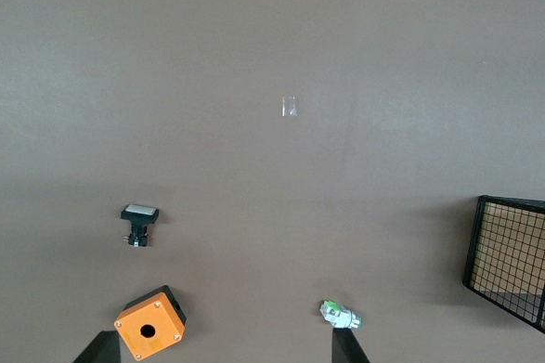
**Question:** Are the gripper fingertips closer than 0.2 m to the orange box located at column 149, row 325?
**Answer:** No

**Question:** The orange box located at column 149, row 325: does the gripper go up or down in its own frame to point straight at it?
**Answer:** Down

